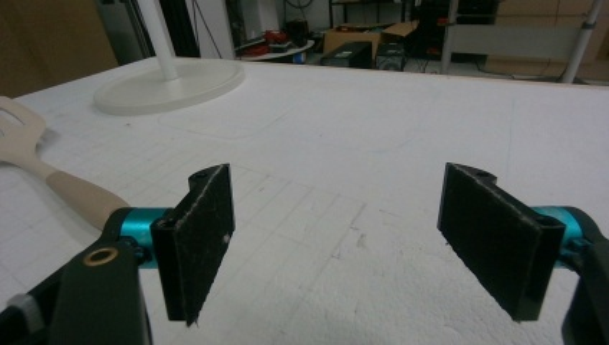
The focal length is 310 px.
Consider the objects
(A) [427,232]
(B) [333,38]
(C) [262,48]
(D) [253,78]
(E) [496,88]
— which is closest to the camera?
(A) [427,232]

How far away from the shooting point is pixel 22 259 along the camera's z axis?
0.19 metres

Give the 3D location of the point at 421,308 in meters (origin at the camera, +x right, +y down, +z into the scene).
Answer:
(0.051, 0.060, 0.137)

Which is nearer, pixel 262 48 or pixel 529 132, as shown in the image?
pixel 529 132

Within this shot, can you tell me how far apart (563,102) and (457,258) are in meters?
0.24

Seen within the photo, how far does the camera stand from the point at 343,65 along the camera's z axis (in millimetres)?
1648

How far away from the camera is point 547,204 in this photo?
0.596ft

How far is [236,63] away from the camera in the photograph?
48.9 cm

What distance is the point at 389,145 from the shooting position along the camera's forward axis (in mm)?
255

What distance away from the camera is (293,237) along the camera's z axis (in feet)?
0.59

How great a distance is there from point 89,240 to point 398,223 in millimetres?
191

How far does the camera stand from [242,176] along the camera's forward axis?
0.24 meters

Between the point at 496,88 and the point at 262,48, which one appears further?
the point at 262,48

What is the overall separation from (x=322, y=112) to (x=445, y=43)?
169.9 cm

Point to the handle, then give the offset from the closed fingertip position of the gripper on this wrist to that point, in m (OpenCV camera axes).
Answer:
(71,189), offset (-0.178, 0.006, 0.113)

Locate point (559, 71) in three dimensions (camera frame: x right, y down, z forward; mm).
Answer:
(1532, -606, 1862)

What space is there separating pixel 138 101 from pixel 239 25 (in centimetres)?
297.7

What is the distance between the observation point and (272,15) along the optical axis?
3.14 meters
